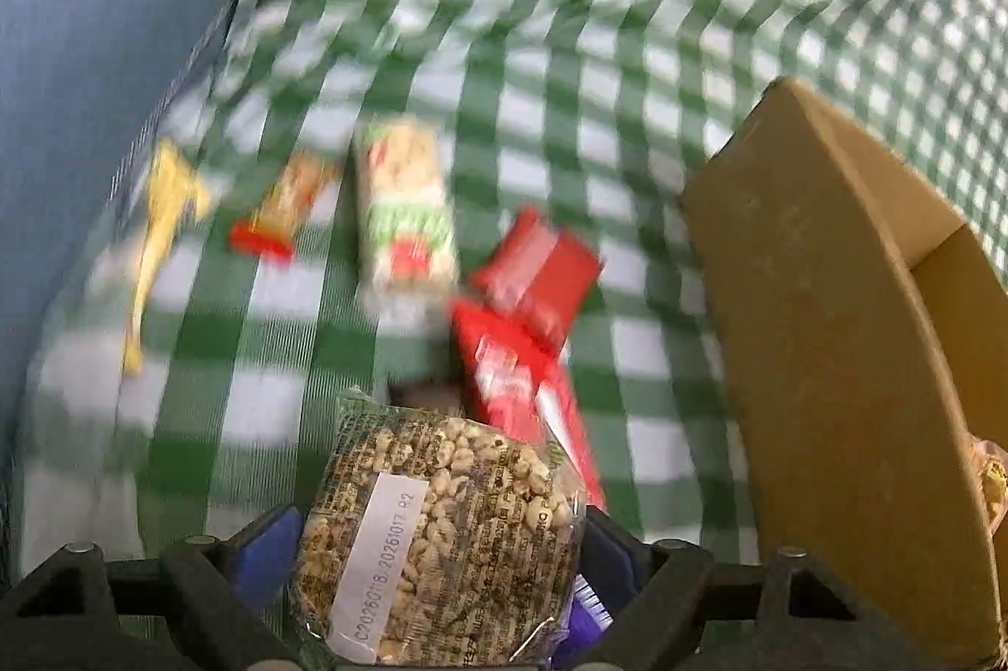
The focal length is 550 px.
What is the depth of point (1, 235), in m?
0.115
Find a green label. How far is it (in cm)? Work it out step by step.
Pixel: (408, 220)
Edge pixels: (366, 223), (452, 227)
Span in pixels = sqrt((452 - 366)^2 + (227 - 223)^2) = 86 px
True span: about 3.9 cm
Distance = focal length * true span / span in pixels = 550 * 3.9 / 86 = 24.9 cm
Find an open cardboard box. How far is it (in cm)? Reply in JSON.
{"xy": [849, 368], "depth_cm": 20.0}
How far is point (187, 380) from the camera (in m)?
0.205
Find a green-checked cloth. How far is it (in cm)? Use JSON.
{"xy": [530, 35], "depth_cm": 36.1}
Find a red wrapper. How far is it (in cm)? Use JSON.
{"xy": [541, 272], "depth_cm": 27.1}
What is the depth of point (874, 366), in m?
0.185
